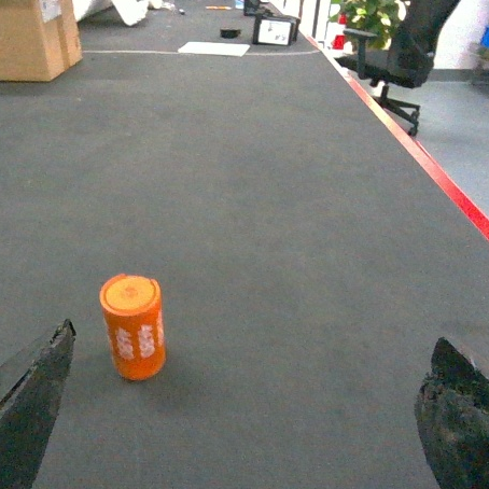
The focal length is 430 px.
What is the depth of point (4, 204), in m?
0.61
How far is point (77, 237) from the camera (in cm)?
53.5
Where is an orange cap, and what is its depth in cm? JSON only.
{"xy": [133, 325], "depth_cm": 32.1}
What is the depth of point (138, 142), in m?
0.79
